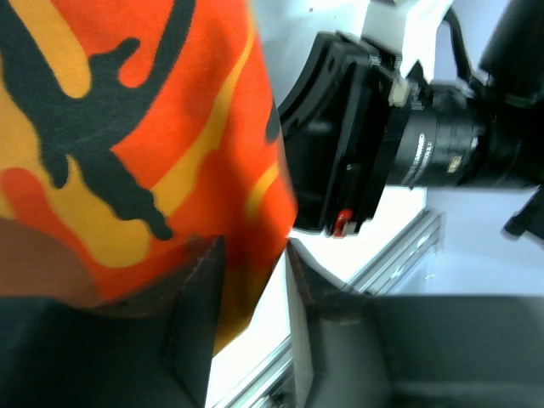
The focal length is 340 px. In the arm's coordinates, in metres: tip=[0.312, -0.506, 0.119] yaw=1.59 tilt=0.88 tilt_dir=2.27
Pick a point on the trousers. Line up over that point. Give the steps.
Trousers: at (128, 127)
Spot straight below the gripper: (253, 244)
Error right in the picture ~ -0.036 m
Error up in the picture ~ 0.051 m
Picture right, in the arm's axes = (cos(yaw), sin(yaw)) = (cos(1.59), sin(1.59)) = (-0.019, 1.000)
Picture up, in the arm's axes = (-sin(yaw), cos(yaw)) = (-1.000, -0.019)
Move = error right * picture right + error up * picture up = -0.036 * (-0.019, 1.000) + 0.051 * (-1.000, -0.019) = (-0.050, -0.037) m
Goal = tip + move = (0.312, -0.506) + (-0.050, -0.037) = (0.262, -0.543) m
Length of the move = sqrt((-0.050)**2 + (-0.037)**2) = 0.062 m
Lined up before the move (within 0.02 m)? 0.062 >= 0.02, so no
